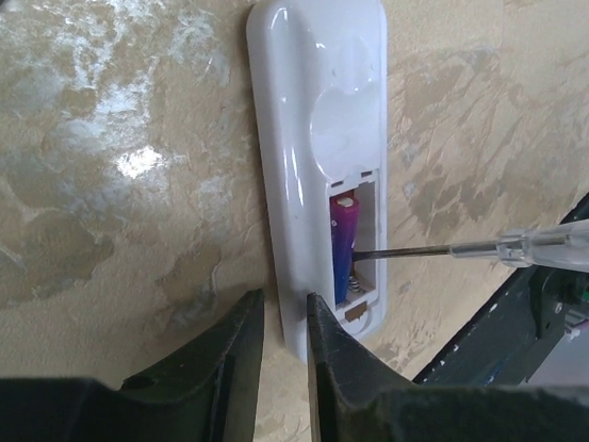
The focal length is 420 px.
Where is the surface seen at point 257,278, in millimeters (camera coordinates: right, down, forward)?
(-14, 21, 155)

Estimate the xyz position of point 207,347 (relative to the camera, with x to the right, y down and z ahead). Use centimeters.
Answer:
(-2.0, 2.9, 9.4)

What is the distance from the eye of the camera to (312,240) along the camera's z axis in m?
0.140

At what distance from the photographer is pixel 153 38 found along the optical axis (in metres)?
0.112

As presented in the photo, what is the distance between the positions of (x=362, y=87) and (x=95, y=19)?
0.076m

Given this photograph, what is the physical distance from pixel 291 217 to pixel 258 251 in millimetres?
24

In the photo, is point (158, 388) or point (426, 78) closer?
point (158, 388)

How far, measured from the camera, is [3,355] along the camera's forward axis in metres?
0.111

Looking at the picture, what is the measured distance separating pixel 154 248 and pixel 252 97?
5.6 centimetres

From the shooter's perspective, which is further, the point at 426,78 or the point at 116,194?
the point at 426,78

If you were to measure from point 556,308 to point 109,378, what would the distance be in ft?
1.090

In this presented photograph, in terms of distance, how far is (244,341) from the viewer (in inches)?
4.35

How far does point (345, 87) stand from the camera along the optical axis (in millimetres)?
127

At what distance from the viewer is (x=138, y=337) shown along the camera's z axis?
0.133m

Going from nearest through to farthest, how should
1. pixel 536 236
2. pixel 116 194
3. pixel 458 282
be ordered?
pixel 536 236 → pixel 116 194 → pixel 458 282

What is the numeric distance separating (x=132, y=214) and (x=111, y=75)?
38 mm

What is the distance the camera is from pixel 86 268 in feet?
0.387

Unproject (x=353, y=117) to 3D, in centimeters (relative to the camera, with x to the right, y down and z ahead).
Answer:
(1.9, -3.3, 13.2)

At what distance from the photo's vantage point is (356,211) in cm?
14.3

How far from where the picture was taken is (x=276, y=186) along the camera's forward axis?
0.430 ft

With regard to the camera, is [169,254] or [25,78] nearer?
[25,78]

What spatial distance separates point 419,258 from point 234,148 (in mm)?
123

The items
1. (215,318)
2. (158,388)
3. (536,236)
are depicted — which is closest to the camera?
(158,388)
